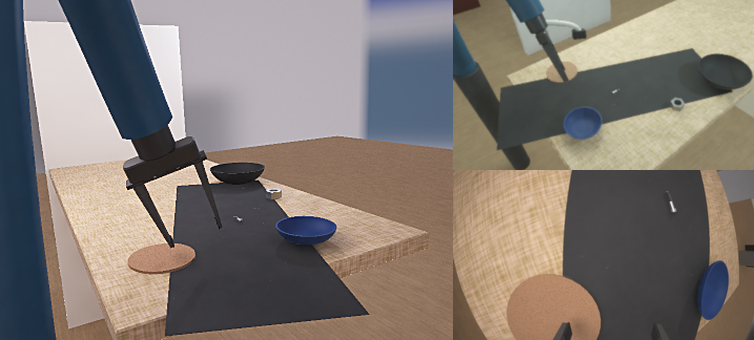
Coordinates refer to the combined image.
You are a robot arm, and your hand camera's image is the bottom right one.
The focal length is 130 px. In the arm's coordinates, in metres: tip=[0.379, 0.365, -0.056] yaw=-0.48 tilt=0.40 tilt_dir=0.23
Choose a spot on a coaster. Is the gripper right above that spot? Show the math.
Coaster: pixel (548, 312)
Spot straight below the gripper: (603, 316)
Gap right in the image ≈ -0.057 m
Gap up in the image ≈ 0.011 m
Image right, in the arm's axes = (cos(yaw), sin(yaw)) = (cos(-0.48), sin(-0.48)) = (0.887, -0.462)
Image up, in the arm's axes = (-sin(yaw), cos(yaw)) = (0.462, 0.887)
Move = gap right × image right + gap up × image up = -0.057 × (0.887, -0.462) + 0.011 × (0.462, 0.887) = (-0.045, 0.036) m
Goal = tip + move = (0.379, 0.365) + (-0.045, 0.036) = (0.334, 0.401) m
Length of the move = √((-0.045)² + 0.036²) = 0.058 m
Lined up (within 0.02 m)? 0.058 ≥ 0.02, so no
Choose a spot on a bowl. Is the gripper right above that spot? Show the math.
Bowl: pixel (713, 289)
Spot straight below the gripper: (603, 316)
Gap right in the image ≈ 0.205 m
Gap up in the image ≈ 0.010 m
Image right, in the arm's axes = (cos(yaw), sin(yaw)) = (cos(-0.48), sin(-0.48)) = (0.887, -0.462)
Image up, in the arm's axes = (-sin(yaw), cos(yaw)) = (0.462, 0.887)
Move = gap right × image right + gap up × image up = 0.205 × (0.887, -0.462) + 0.010 × (0.462, 0.887) = (0.186, -0.086) m
Goal = tip + move = (0.379, 0.365) + (0.186, -0.086) = (0.565, 0.279) m
Length of the move = √(0.186² + (-0.086)²) = 0.205 m
Lined up (within 0.02 m)? 0.205 ≥ 0.02, so no
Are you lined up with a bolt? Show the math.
Bolt: pixel (670, 202)
Spot straight below the gripper: (603, 316)
Gap right in the image ≈ 0.086 m
Gap up in the image ≈ 0.136 m
Image right, in the arm's axes = (cos(yaw), sin(yaw)) = (cos(-0.48), sin(-0.48)) = (0.887, -0.462)
Image up, in the arm's axes = (-sin(yaw), cos(yaw)) = (0.462, 0.887)
Move = gap right × image right + gap up × image up = 0.086 × (0.887, -0.462) + 0.136 × (0.462, 0.887) = (0.139, 0.081) m
Goal = tip + move = (0.379, 0.365) + (0.139, 0.081) = (0.518, 0.446) m
Length of the move = √(0.139² + 0.081²) = 0.161 m
Lined up (within 0.02 m)? 0.161 ≥ 0.02, so no
